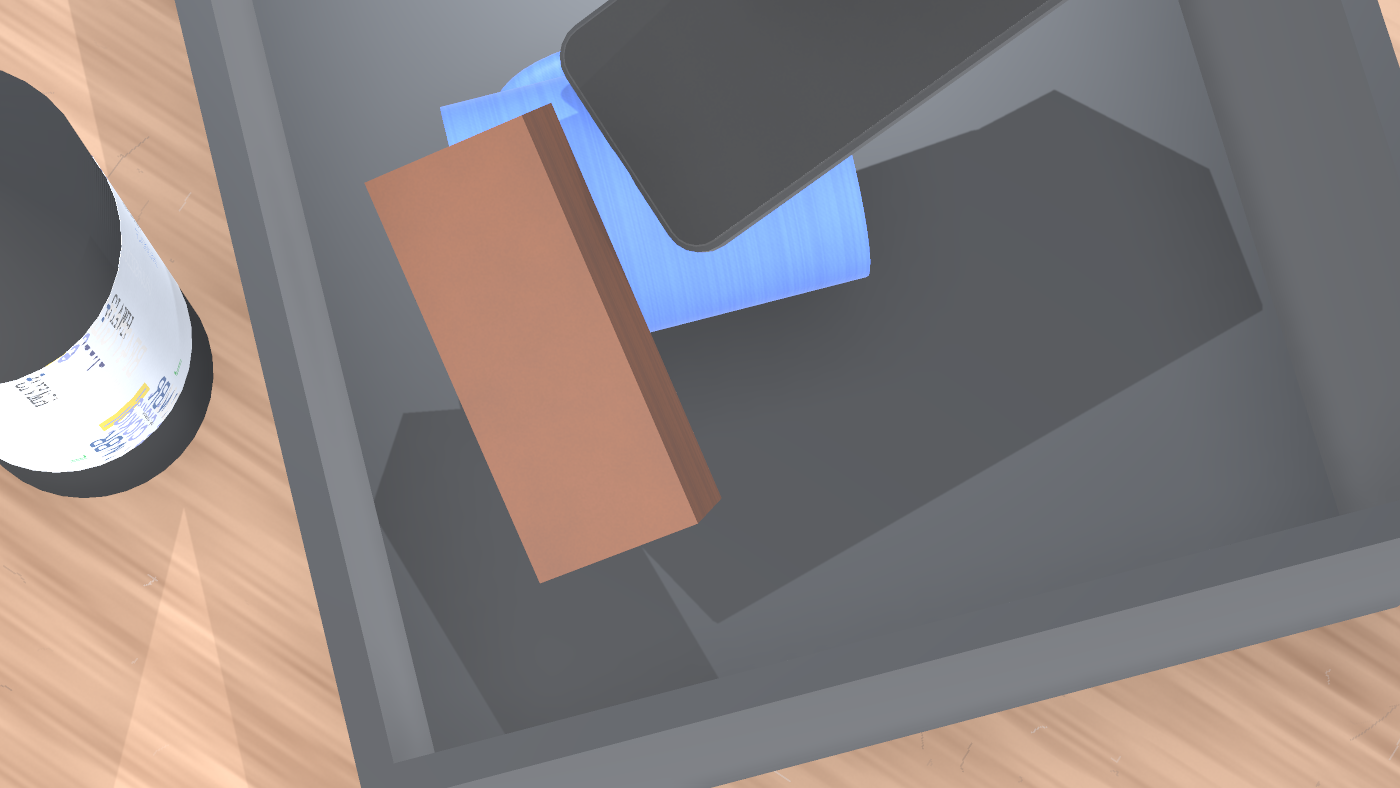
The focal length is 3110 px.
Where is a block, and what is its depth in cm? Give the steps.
Position in the image: (545, 344)
Edges: (458, 143), (632, 547)
Size in the image = √((632 − 458)² + (547 − 143)²) = 440 px
Physical size ≈ 12.0 cm
Depth = focal length × physical size ÷ size in the image = 3110 × 12.0 ÷ 440 = 84.8 cm
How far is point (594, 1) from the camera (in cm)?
97.8
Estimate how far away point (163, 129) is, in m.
0.973
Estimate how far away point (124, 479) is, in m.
0.934
